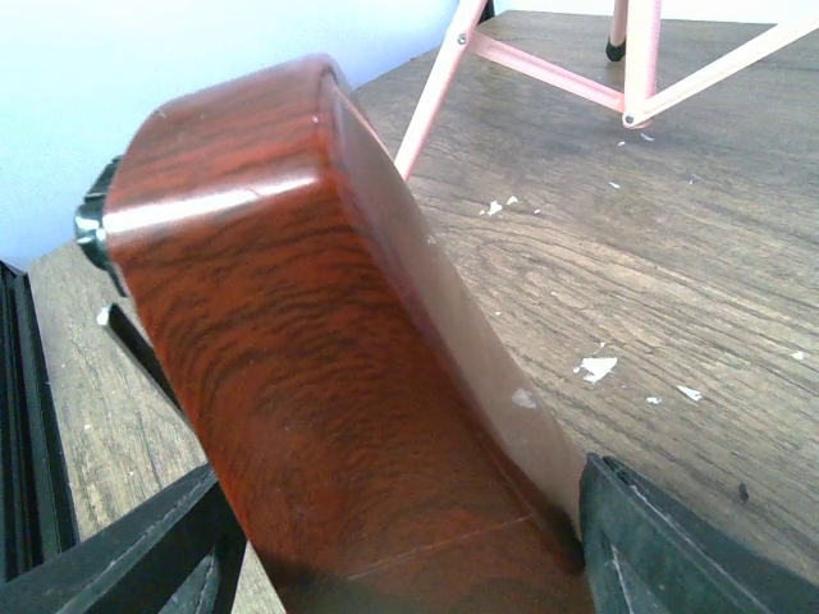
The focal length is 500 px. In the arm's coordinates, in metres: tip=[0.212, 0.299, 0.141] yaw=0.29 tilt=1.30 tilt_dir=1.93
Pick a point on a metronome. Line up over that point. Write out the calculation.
Metronome: pixel (320, 358)
Spot straight below the gripper: (415, 487)
Offset right in the image: about -0.002 m
Offset up in the image: about -0.006 m (measured in the arm's xy plane; from this camera angle, the point appears above the landing spot)
Image right, in the arm's axes = (cos(yaw), sin(yaw)) = (cos(0.29), sin(0.29)) = (0.958, 0.286)
Image up, in the arm's axes = (-sin(yaw), cos(yaw)) = (-0.286, 0.958)
Move = offset right * image right + offset up * image up = -0.002 * (0.958, 0.286) + (-0.006) * (-0.286, 0.958) = (0.000, -0.006) m
New position = tip + move = (0.212, 0.299) + (0.000, -0.006) = (0.212, 0.293) m
Length of the move = sqrt(0.000^2 + (-0.006)^2) = 0.006 m
Lined up before the move (within 0.02 m)? 0.006 < 0.02, so yes
